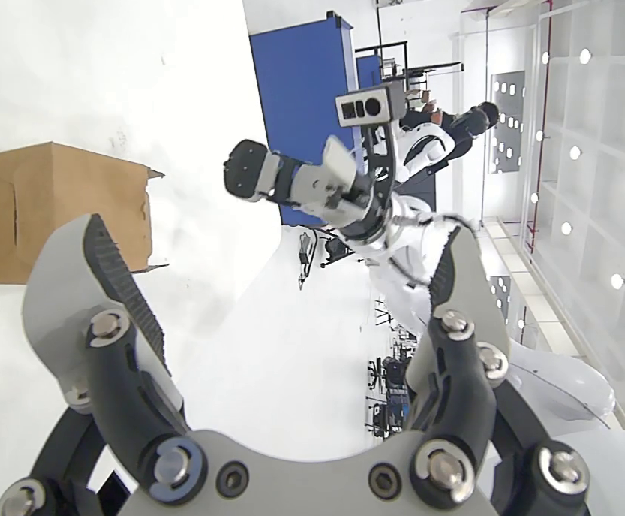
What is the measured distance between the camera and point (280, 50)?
39.77 inches

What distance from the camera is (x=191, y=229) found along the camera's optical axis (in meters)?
0.469

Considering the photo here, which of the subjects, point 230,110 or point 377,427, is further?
point 377,427

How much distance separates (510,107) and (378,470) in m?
8.554

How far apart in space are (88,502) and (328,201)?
0.271 metres

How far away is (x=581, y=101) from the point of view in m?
6.071

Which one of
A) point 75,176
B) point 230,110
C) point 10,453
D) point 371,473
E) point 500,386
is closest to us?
point 371,473

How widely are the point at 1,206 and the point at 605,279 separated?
7979 millimetres

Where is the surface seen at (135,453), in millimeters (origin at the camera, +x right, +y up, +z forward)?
(-32, -35, 65)

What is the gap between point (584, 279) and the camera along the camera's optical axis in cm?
652.5

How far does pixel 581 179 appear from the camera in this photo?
637.3 centimetres

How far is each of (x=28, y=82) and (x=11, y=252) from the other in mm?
143

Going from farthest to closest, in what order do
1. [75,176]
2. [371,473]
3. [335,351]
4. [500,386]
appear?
[335,351]
[75,176]
[500,386]
[371,473]

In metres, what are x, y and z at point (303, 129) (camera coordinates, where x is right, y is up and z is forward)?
(-0.028, 0.401, 1.098)

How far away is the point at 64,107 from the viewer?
0.941ft

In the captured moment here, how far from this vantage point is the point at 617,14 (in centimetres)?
503.4

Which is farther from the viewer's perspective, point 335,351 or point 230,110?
point 335,351

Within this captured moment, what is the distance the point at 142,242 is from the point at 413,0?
840.8 centimetres

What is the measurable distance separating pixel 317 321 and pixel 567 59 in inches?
266.26

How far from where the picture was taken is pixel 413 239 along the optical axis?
0.401 metres

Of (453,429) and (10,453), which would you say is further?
(10,453)

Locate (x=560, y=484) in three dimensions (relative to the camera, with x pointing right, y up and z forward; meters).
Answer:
(0.047, -0.043, 0.069)

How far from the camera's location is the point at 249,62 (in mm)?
646
